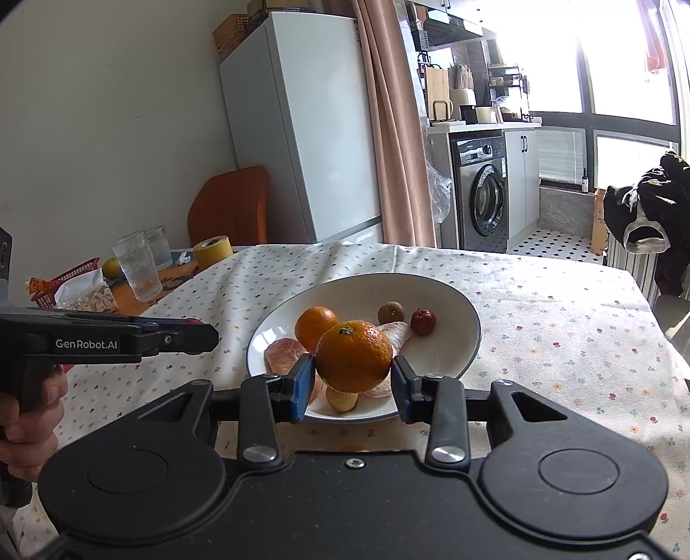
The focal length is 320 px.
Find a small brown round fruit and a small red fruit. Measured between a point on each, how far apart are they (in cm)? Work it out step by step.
Small brown round fruit: pixel (390, 312), depth ≈ 31.7 cm
Small red fruit: pixel (423, 321), depth ≈ 30.0 cm
Gap in the image plane ≈ 3.1 cm
Depth gap = 31.7 - 30.0 = 1.7 cm
Straight-line distance = sqrt(gap in the image plane^2 + depth gap^2) = sqrt(3.1^2 + 1.7^2) = 3.5 cm
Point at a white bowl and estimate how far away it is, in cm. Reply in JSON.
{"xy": [469, 340], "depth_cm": 24.7}
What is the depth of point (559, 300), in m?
0.314
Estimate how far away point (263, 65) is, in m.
0.911
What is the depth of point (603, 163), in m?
1.854
